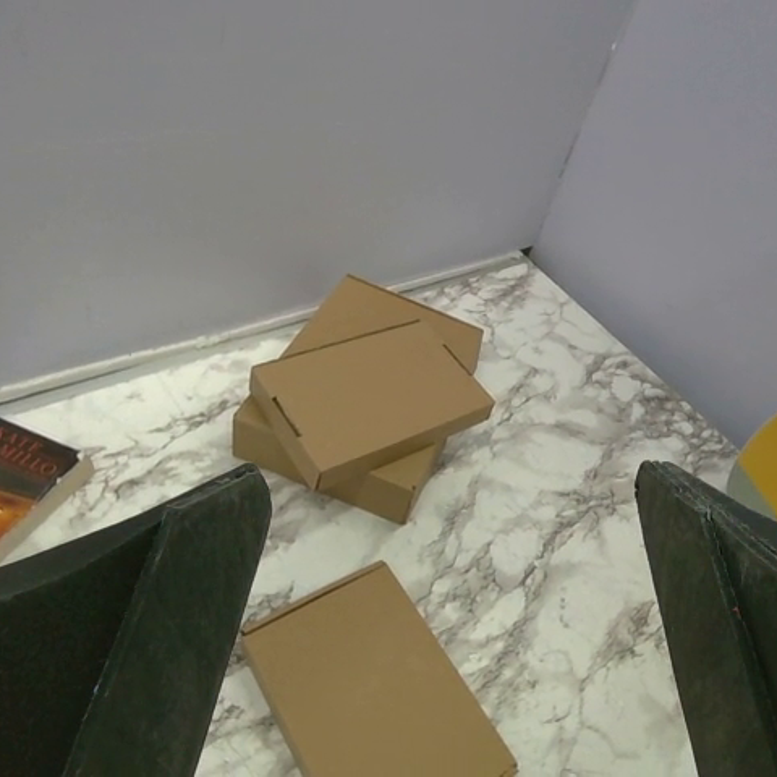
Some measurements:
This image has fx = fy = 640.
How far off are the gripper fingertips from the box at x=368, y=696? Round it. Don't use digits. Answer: Forty centimetres
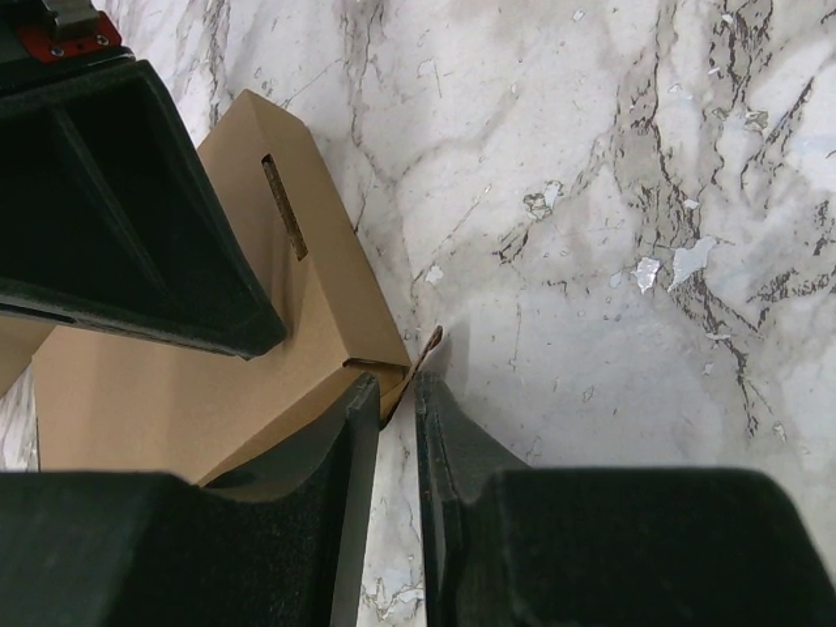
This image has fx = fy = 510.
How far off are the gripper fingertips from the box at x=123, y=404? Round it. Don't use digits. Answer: Thirteen centimetres
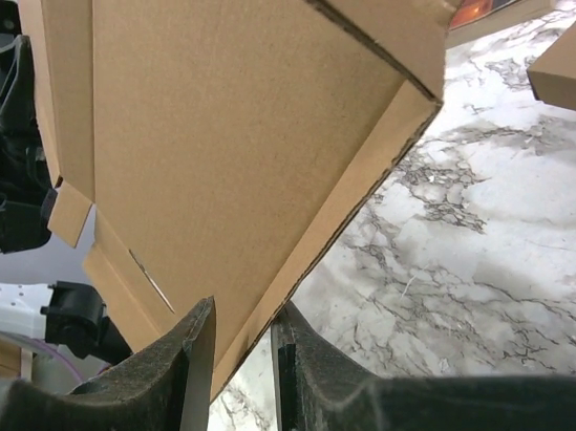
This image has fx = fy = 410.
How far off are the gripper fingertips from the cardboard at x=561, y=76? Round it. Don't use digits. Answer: Twenty-five centimetres
